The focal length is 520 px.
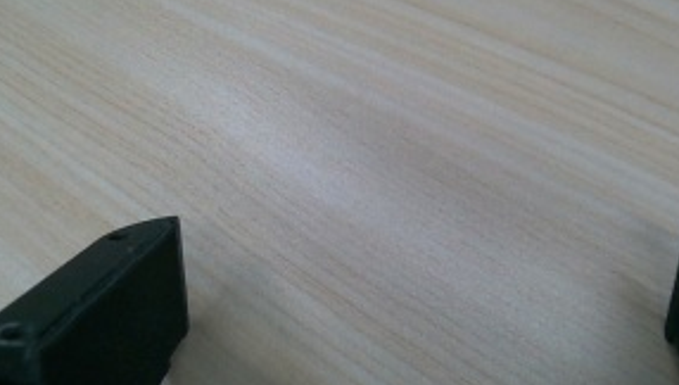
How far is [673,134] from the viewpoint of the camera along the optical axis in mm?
115

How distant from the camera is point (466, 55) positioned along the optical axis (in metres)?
0.129

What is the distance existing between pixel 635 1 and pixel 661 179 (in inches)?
2.19

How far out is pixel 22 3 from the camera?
0.144 metres

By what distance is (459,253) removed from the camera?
0.344 ft

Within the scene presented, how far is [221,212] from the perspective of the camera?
11.2 centimetres

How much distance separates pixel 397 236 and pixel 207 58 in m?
0.067

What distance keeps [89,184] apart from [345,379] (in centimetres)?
7.1

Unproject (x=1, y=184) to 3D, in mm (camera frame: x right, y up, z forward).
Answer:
(-75, 2, 118)

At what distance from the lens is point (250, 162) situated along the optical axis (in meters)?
0.118

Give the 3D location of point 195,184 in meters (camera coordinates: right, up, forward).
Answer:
(-0.031, 0.002, 0.116)

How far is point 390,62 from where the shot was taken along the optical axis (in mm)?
129

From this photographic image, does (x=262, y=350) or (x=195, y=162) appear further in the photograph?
(x=195, y=162)

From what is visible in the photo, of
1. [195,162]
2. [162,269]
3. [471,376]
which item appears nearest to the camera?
[162,269]

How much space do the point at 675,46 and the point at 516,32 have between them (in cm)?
4.1

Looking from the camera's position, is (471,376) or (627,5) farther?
(627,5)

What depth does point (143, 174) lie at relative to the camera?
11.8cm

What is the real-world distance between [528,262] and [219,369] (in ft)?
0.210

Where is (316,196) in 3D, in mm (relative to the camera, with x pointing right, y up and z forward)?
(-5, -1, 113)

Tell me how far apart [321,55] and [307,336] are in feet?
0.229

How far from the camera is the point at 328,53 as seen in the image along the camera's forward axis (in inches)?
5.17

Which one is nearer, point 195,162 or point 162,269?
point 162,269

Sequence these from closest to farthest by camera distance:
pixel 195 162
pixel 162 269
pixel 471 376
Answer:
pixel 162 269
pixel 471 376
pixel 195 162
